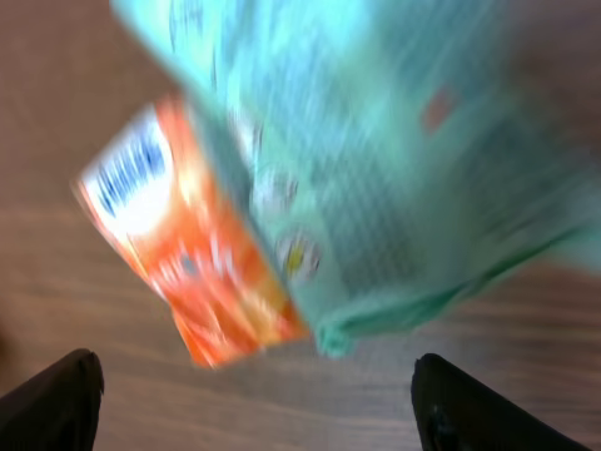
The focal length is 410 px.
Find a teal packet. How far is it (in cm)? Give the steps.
Position in the image: (467, 167)
Endpoints: (249, 215), (507, 58)
Size in the image = √((507 - 249)² + (215 - 58)²) = 302 px
Actual size ≈ 7.2 cm
Distance from the camera = focal length × actual size / size in the image = 410 × 7.2 / 302 = 9.8 cm
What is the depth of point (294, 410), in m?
0.154
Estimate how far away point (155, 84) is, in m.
0.128
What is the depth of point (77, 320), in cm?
18.0
